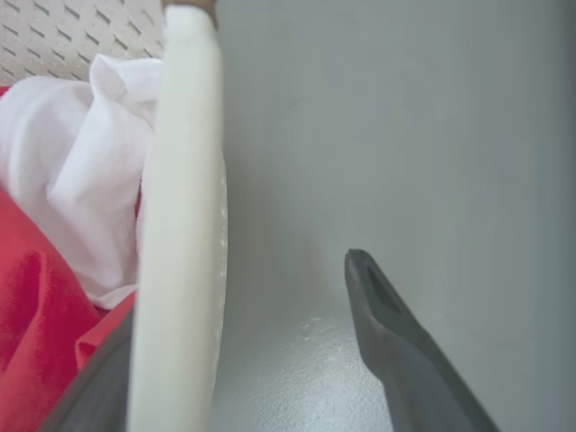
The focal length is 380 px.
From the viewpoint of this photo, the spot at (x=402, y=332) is 8 cm away.
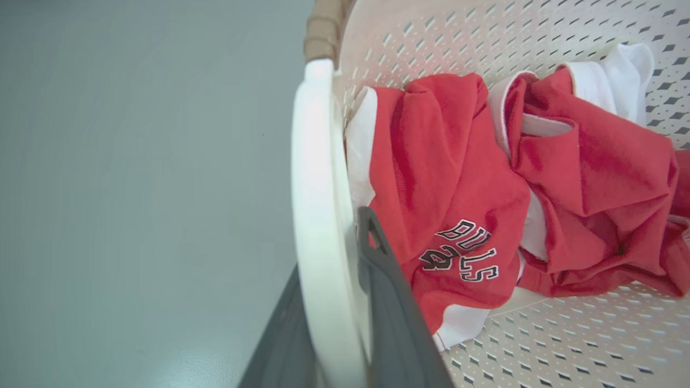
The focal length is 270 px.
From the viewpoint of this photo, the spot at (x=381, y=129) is 13 cm away.
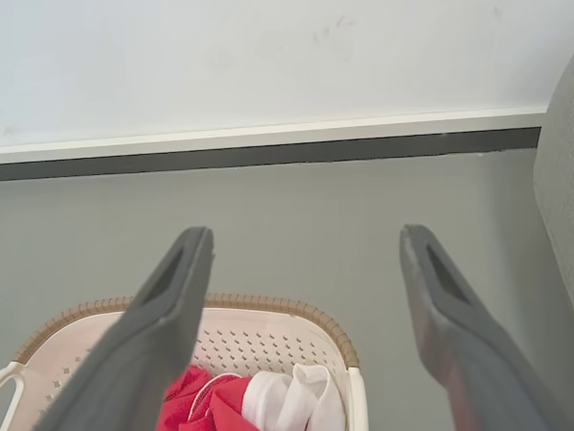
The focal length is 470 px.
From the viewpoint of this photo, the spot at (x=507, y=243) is 53 cm away.
